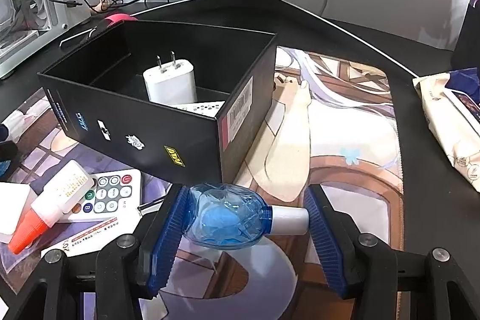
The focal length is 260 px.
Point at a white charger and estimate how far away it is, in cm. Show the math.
Location: (169, 81)
Edge pixels: (144, 82), (194, 76)
Size in the image = √((194 − 144)² + (82 − 76)²) = 50 px
Actual size ≈ 4.2 cm
Distance = focal length × actual size ÷ size in the image = 260 × 4.2 ÷ 50 = 21.8 cm
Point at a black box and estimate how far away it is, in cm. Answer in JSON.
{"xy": [150, 128], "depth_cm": 14.5}
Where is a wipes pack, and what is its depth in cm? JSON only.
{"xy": [468, 128], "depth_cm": 18.9}
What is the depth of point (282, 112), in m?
0.241
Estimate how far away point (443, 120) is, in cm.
21.0
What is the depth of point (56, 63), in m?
0.180
